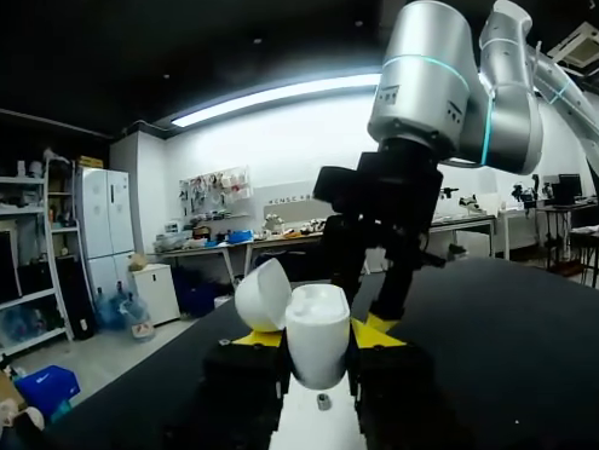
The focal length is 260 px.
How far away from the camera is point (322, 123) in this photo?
3.16 meters

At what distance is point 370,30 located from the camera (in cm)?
240.8

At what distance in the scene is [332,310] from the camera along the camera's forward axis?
99mm

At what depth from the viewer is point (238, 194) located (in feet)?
10.86

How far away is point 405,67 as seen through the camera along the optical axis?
0.19 metres

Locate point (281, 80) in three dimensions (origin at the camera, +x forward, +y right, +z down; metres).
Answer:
(2.796, -0.258, -1.783)

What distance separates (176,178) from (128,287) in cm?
192.1

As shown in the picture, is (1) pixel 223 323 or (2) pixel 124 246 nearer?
(1) pixel 223 323

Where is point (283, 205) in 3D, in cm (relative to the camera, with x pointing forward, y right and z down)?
(320.6, -19.9, -25.0)

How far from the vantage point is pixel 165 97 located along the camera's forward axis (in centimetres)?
312.1

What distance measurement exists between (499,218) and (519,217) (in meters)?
0.79

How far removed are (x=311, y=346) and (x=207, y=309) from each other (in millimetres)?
2816

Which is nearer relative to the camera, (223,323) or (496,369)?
(496,369)

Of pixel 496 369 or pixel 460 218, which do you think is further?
pixel 460 218

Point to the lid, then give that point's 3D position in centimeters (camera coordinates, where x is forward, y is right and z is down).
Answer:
(263, 292), at (9.9, -1.5, 2.7)

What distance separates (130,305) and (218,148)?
7.970ft

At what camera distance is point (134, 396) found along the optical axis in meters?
0.19

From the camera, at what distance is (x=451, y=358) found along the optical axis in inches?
8.08
